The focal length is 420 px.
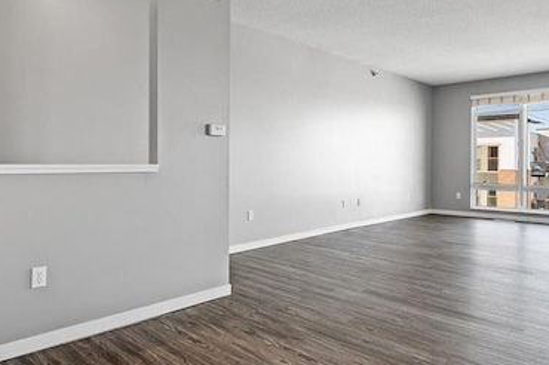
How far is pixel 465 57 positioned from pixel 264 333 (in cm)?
540

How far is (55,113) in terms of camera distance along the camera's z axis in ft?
11.4

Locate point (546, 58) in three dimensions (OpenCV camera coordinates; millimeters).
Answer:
(4200, -1909, 6143)

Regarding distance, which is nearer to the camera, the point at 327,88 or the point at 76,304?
the point at 76,304

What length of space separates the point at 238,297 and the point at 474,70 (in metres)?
6.01

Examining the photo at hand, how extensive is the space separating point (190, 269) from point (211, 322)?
19.5 inches

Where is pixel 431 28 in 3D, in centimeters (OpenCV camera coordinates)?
(191, -187, 491)

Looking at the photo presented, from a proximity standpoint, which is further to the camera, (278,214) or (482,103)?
(482,103)

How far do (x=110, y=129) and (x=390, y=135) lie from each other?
17.1 ft

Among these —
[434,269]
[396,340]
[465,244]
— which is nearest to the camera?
[396,340]

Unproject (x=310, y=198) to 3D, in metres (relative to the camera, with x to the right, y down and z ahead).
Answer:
(0.54, 0.21, 6.01)

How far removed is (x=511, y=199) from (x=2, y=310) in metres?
7.95

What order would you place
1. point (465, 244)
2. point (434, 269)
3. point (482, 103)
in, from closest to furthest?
point (434, 269)
point (465, 244)
point (482, 103)

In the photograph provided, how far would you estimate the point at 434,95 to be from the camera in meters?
8.63

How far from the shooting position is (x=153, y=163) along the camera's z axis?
2990mm

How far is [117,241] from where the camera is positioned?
2872 millimetres

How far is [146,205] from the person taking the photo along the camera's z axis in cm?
298

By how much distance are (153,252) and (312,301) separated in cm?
122

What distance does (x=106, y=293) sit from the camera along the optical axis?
2835mm

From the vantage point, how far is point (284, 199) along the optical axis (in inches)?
220

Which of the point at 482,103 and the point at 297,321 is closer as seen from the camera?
the point at 297,321

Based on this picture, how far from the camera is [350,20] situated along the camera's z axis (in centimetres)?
471

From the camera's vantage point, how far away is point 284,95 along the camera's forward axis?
553 centimetres
